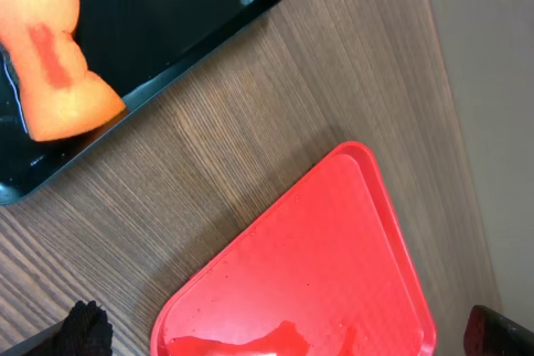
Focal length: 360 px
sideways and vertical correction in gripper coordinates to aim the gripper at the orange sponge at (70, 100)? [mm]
left 123 mm, then up 34 mm
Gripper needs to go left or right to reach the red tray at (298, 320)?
right
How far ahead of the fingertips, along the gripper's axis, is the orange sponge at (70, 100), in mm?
approx. 135 mm
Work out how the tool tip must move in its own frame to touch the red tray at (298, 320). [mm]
right 12 mm, then down 215 mm, then forward 219 mm
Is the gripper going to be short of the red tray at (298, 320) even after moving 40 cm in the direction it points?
no
